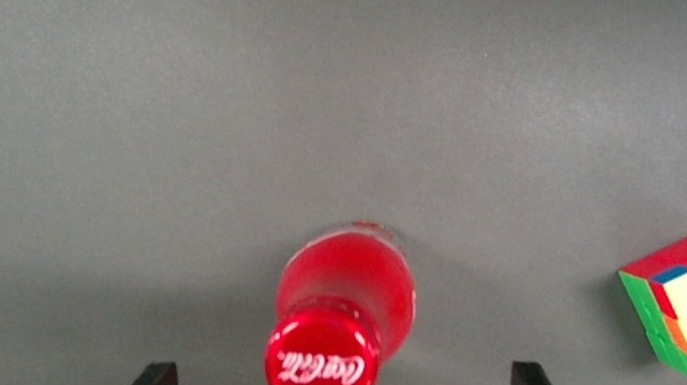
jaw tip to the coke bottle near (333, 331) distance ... 2.0 cm
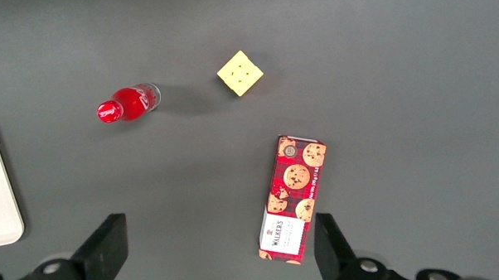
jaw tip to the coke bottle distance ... 35.0 cm
